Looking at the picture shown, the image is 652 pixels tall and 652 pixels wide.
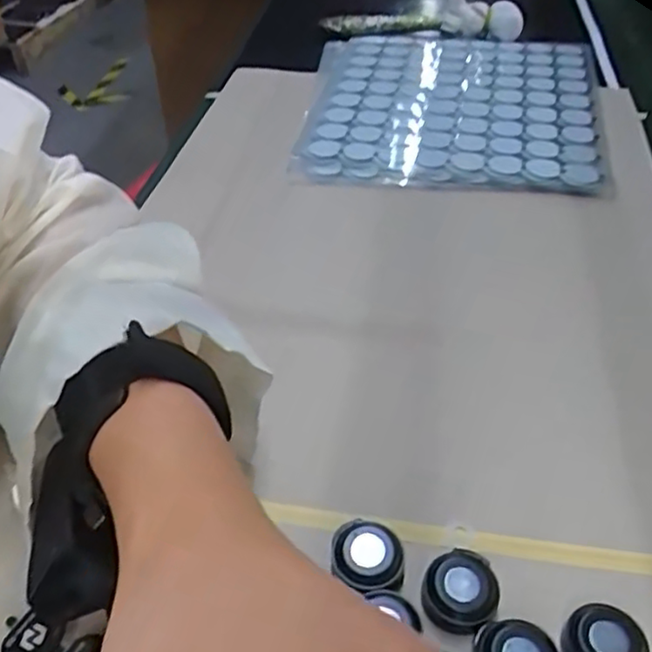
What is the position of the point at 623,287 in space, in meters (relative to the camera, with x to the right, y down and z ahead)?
(0.263, -0.034, 0.594)

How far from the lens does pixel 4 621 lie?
260 mm

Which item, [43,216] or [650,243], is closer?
[43,216]

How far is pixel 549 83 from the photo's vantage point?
2.002 ft

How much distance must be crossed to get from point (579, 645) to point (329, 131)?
41.9cm

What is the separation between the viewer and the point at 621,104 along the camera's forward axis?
0.584 metres

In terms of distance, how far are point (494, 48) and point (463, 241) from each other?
0.232 m

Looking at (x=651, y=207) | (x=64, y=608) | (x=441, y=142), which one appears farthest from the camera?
(x=441, y=142)

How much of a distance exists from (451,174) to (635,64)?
353 millimetres

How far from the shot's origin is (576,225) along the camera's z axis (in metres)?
0.522

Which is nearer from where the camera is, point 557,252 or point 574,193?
point 574,193

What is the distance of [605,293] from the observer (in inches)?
23.95

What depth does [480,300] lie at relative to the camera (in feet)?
2.176

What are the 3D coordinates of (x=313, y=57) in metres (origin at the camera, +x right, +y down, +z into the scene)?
(-0.013, -0.274, 0.687)

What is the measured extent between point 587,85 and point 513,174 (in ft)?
0.649

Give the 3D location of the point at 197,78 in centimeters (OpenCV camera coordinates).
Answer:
(-20.8, -40.1, 109.0)

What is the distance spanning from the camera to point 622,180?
1.539ft

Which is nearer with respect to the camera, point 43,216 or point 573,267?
point 43,216

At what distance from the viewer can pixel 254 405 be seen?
0.295m

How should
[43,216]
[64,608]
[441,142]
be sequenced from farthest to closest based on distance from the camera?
1. [441,142]
2. [43,216]
3. [64,608]

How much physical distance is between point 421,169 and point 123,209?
26.2 centimetres

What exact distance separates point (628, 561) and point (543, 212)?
0.980ft

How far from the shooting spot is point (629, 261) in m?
0.560
